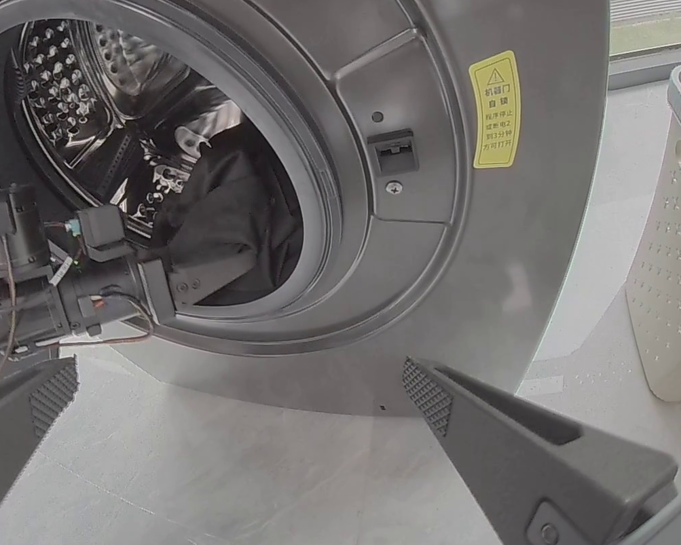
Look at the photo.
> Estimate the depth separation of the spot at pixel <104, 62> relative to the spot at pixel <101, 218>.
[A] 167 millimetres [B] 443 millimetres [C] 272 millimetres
[A] 167 millimetres
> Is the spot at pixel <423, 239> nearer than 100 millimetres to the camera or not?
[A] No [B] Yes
[A] No
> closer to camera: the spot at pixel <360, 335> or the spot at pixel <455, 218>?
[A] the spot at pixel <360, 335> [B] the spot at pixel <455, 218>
[B] the spot at pixel <455, 218>
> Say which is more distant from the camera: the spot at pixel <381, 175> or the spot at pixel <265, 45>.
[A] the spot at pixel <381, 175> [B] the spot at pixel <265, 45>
[A] the spot at pixel <381, 175>
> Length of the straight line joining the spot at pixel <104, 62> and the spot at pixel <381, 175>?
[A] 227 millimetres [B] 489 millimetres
[B] 489 millimetres
